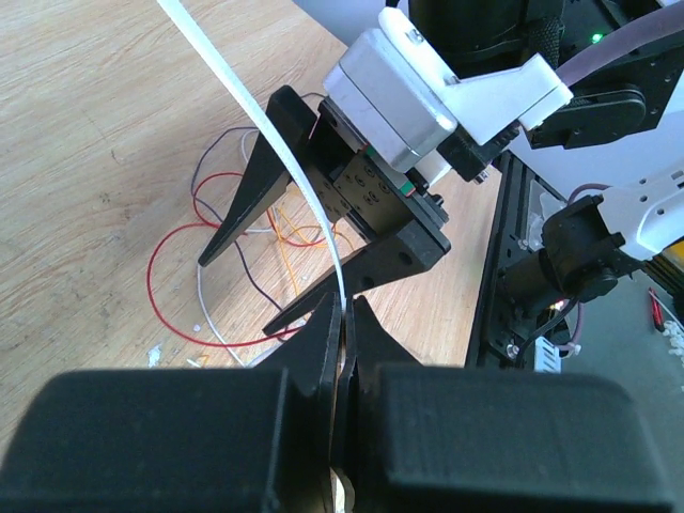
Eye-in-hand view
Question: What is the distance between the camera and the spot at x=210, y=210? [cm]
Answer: It's 36.5 cm away.

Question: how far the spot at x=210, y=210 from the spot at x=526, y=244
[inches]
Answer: The distance is about 17.2 in.

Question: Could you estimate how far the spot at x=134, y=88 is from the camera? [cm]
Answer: Depth: 38.8 cm.

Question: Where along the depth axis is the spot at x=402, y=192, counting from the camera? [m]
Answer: Estimated at 0.190 m.

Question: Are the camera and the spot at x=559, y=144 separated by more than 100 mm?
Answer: yes

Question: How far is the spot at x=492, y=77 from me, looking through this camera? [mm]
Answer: I'd say 125 mm.

